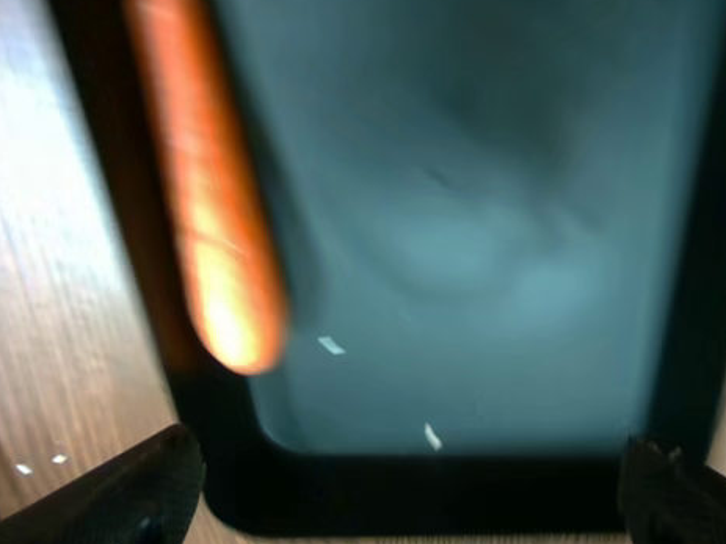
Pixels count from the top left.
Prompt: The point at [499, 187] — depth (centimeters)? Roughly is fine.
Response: Looks like 17 cm.

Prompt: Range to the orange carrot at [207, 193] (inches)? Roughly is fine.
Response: 7 in, roughly.

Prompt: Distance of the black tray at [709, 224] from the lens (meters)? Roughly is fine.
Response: Depth: 0.16 m.

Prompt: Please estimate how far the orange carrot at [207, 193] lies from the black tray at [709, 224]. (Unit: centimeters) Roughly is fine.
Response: My estimate is 17 cm.

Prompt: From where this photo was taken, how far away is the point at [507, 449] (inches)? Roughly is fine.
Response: Close to 9 in.

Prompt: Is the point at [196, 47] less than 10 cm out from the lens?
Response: No.

